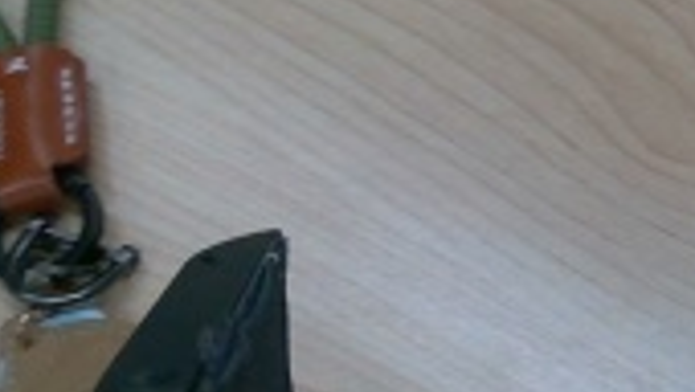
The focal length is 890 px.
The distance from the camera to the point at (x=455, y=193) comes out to 0.199 meters.
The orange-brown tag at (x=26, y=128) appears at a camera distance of 0.203 meters.
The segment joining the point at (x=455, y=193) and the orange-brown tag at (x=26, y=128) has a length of 0.095 meters.
